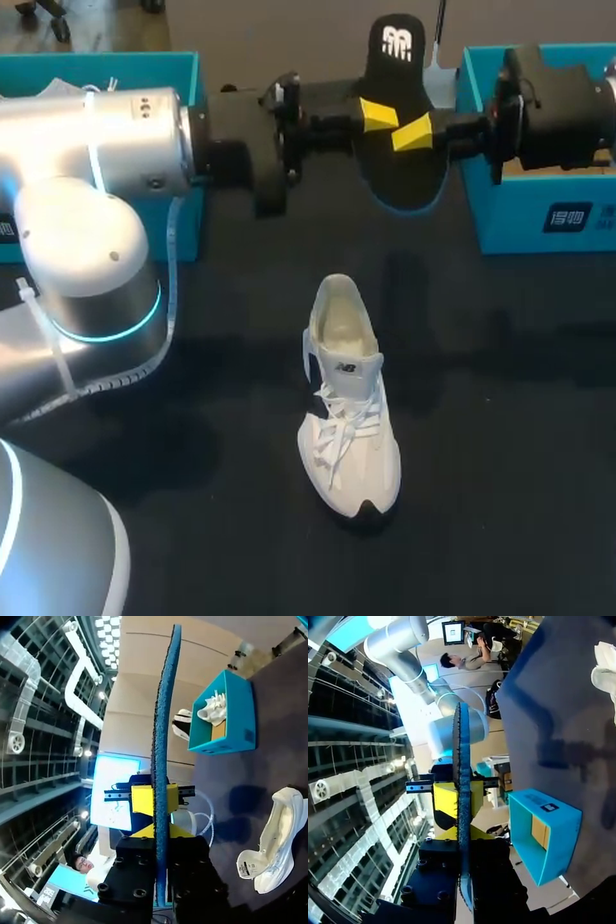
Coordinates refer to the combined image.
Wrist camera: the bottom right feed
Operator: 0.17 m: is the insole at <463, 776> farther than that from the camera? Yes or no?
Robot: no
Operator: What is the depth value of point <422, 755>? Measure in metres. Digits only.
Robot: 2.318
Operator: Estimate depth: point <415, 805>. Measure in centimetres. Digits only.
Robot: 629.9
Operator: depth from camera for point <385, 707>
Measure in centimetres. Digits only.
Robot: 483.1
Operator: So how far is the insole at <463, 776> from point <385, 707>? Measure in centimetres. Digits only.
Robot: 643.6
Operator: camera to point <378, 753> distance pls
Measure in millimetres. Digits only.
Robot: 4709
